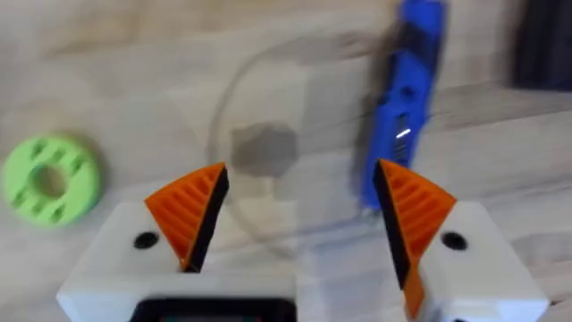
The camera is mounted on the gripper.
- From where this photo was taken, how far away is pixel [170, 115]?
- It's roughly 13.4 inches from the lens.
- Order pixel [319, 266] and pixel [106, 52] by distance to the camera: which is closest?
- Pixel [106, 52] is closest.
- What's the as-the-crow-flies distance from pixel [319, 266] to pixel [233, 206]?
- Approximately 4.8 inches.
- Could you estimate how far pixel [28, 279] is from the camera?
- 13.9 inches or so.
